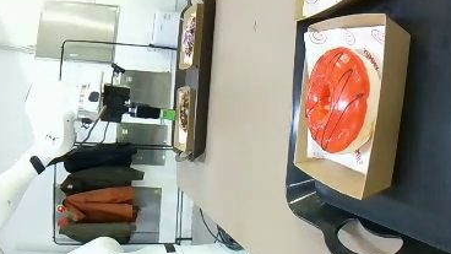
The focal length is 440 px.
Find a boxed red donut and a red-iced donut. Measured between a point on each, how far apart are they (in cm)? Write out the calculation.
Boxed red donut: pixel (357, 54), depth ≈ 35.6 cm
Red-iced donut: pixel (343, 86), depth ≈ 36.8 cm
Gap across the image ≈ 2.7 cm
Depth gap = 36.8 − 35.6 = 1.2 cm
Straight-line distance = √(gap across the image² + depth gap²) = √(2.7² + 1.2²) = 3.0 cm
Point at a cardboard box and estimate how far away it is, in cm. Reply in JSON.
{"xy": [351, 183], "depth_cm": 36.2}
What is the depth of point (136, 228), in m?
4.599
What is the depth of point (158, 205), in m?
4.640
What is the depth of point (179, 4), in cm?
454.7
